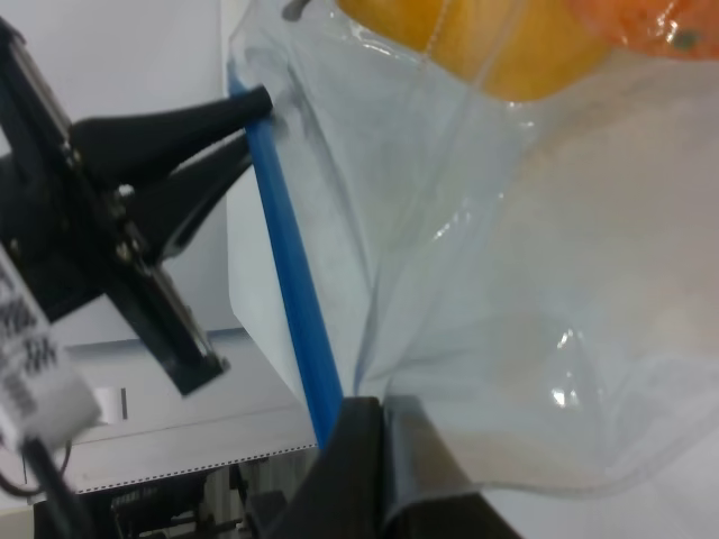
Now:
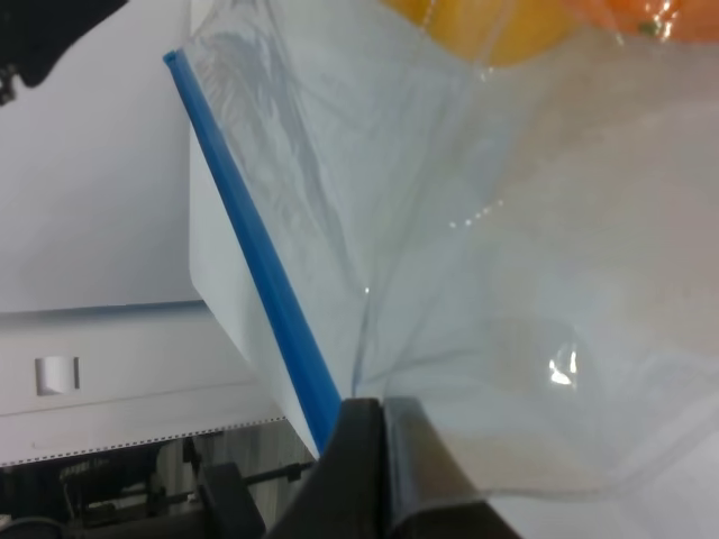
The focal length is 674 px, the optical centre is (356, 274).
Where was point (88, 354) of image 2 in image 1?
[134, 385]
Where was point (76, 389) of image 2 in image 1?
[125, 419]
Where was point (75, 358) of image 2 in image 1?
[122, 389]
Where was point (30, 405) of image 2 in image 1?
[80, 437]
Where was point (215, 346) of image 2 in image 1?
[256, 372]
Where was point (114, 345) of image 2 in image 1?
[159, 375]
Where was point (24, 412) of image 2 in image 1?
[74, 444]
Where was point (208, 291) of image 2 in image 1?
[247, 317]
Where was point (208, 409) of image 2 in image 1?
[252, 435]
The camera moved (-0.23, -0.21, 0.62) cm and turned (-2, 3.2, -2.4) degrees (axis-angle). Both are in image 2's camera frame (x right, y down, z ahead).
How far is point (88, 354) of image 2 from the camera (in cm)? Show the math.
Same point in image 1: (134, 385)
Lens distortion: small
Without the rotation = (134, 385) rotated by (2, -3.2, 2.4) degrees = (89, 353)
Shift in x = 89 - 88 = 1 px, too small to triangulate
Depth: about 121.7 cm
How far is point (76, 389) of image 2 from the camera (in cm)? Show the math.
Same point in image 1: (125, 419)
Lens distortion: small
Without the rotation = (125, 419) rotated by (2, -3.2, 2.4) degrees = (78, 387)
Shift in x = 78 - 76 = 2 px, too small to triangulate
Depth: about 124.7 cm
